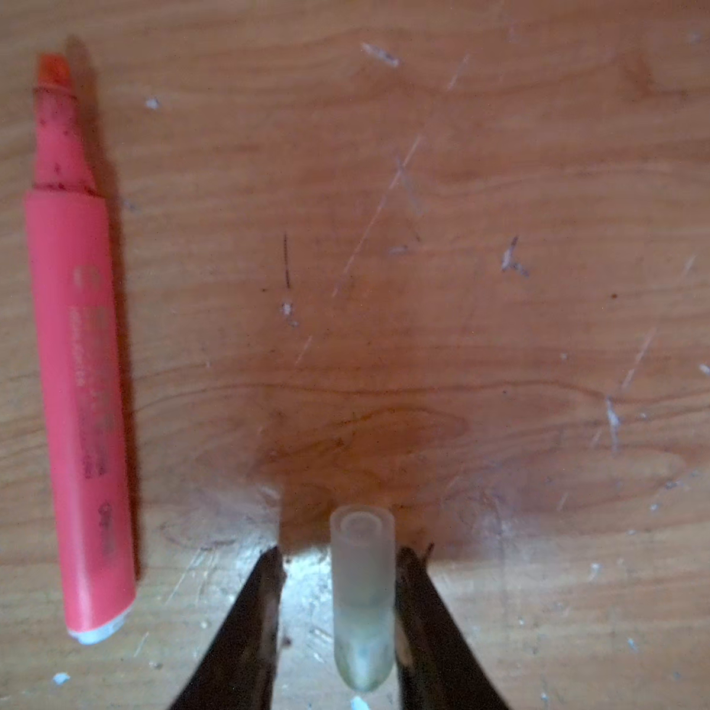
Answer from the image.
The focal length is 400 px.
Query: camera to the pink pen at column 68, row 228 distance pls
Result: 8.2 centimeters
